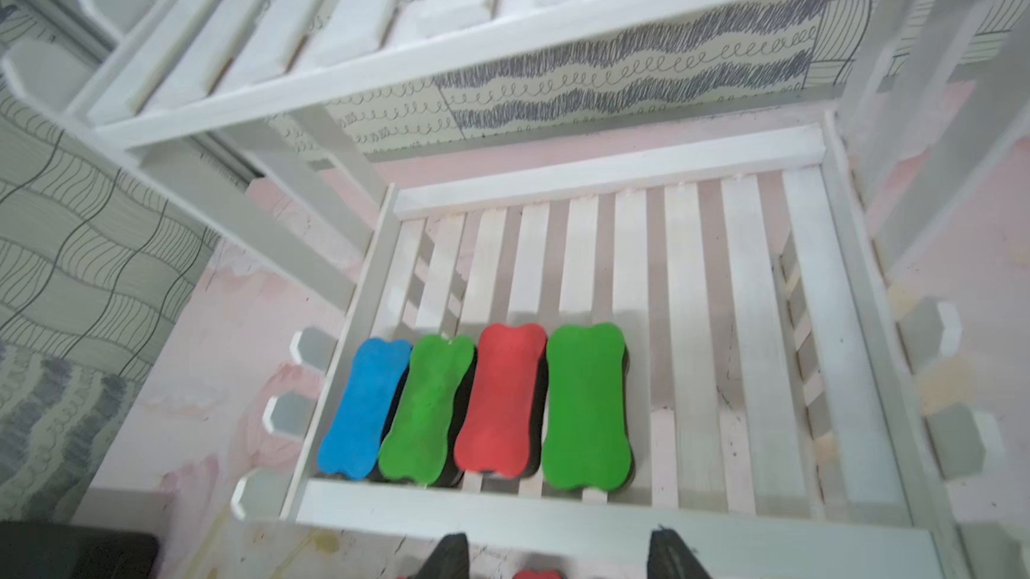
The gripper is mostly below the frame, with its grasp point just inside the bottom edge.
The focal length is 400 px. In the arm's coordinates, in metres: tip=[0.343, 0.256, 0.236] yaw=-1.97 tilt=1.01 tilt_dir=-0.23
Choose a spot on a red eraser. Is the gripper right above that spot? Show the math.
Red eraser: at (498, 440)
Going straight down, the gripper lands at: (606, 560)
Error right in the image ~ -0.045 m
Error up in the image ~ 0.045 m
Image right, in the arm's axes = (cos(yaw), sin(yaw)) = (cos(-1.97), sin(-1.97)) = (-0.389, -0.921)
Image up, in the arm's axes = (-sin(yaw), cos(yaw)) = (0.921, -0.389)
Move = error right * image right + error up * image up = -0.045 * (-0.389, -0.921) + 0.045 * (0.921, -0.389) = (0.059, 0.024) m
Target = tip + move = (0.343, 0.256) + (0.059, 0.024) = (0.402, 0.280) m
Length of the move = sqrt(0.059**2 + 0.024**2) = 0.064 m
Lined up (within 0.02 m)? 0.064 >= 0.02, so no
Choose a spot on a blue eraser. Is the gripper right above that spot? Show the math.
Blue eraser: at (348, 453)
Going straight down, the gripper lands at: (606, 560)
Error right in the image ~ -0.128 m
Error up in the image ~ 0.045 m
Image right, in the arm's axes = (cos(yaw), sin(yaw)) = (cos(-1.97), sin(-1.97)) = (-0.389, -0.921)
Image up, in the arm's axes = (-sin(yaw), cos(yaw)) = (0.921, -0.389)
Move = error right * image right + error up * image up = -0.128 * (-0.389, -0.921) + 0.045 * (0.921, -0.389) = (0.091, 0.100) m
Target = tip + move = (0.343, 0.256) + (0.091, 0.100) = (0.434, 0.356) m
Length of the move = sqrt(0.091**2 + 0.100**2) = 0.135 m
Lined up (within 0.02 m)? 0.135 >= 0.02, so no
